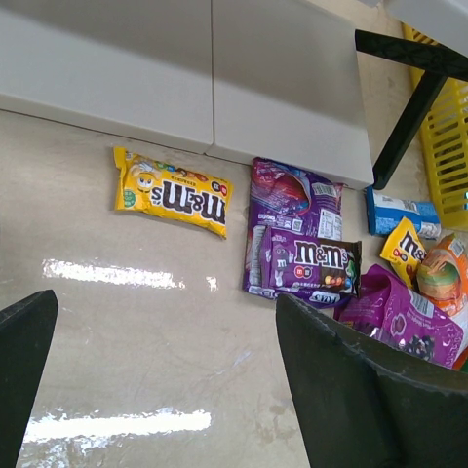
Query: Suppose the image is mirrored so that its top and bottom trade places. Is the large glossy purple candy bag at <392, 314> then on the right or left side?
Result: Right.
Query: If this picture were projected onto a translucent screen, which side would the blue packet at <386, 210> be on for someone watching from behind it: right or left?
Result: Left.
